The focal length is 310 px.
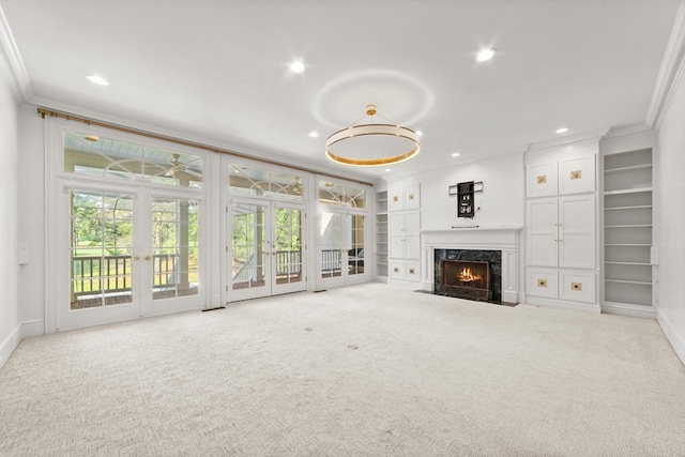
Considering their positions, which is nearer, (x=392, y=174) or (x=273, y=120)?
(x=273, y=120)

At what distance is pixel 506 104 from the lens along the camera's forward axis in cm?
377

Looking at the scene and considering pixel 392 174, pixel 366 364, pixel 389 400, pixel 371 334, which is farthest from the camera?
pixel 392 174

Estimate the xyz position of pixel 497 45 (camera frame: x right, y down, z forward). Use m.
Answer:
(1.33, -1.58, 2.63)

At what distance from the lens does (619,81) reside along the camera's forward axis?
3240 mm

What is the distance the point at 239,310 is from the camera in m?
4.83

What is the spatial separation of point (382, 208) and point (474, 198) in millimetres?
2735

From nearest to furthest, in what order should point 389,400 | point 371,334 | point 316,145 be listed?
1. point 389,400
2. point 371,334
3. point 316,145

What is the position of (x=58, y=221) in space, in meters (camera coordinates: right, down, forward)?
(-3.52, -0.09, 3.78)

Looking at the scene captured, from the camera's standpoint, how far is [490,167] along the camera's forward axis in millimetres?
5883

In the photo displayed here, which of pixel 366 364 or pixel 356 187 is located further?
pixel 356 187

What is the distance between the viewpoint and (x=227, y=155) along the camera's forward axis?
17.6 ft

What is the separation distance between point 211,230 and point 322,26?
3.76 m

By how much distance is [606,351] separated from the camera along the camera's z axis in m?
3.10

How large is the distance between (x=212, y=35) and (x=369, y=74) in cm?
145

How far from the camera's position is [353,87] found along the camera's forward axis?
3.30 meters

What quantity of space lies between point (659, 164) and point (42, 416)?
23.0 feet

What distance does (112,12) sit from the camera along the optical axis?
88.4 inches

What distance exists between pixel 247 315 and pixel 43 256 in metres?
2.55

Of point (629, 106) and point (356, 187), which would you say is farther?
point (356, 187)

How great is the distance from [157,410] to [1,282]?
88.5 inches

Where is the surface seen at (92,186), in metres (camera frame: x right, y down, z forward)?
(-3.30, -0.55, 4.02)

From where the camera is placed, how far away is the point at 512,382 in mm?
2426
